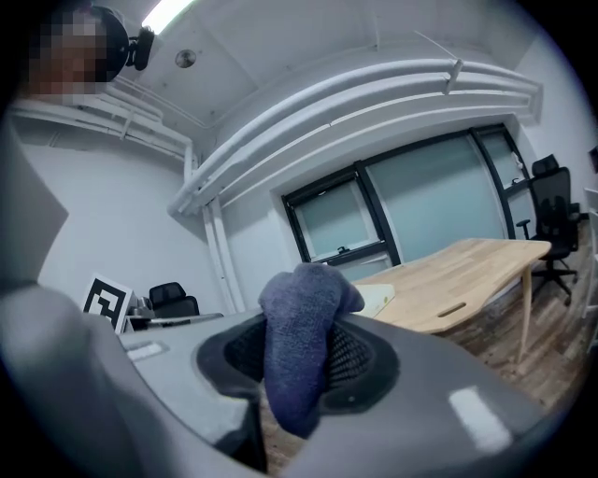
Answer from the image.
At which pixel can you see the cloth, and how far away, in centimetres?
(299, 344), 6.0 centimetres
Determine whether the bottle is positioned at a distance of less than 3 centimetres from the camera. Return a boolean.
Not in this picture
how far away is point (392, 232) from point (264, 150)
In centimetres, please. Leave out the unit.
145.0
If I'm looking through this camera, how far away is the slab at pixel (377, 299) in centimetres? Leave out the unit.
53.6
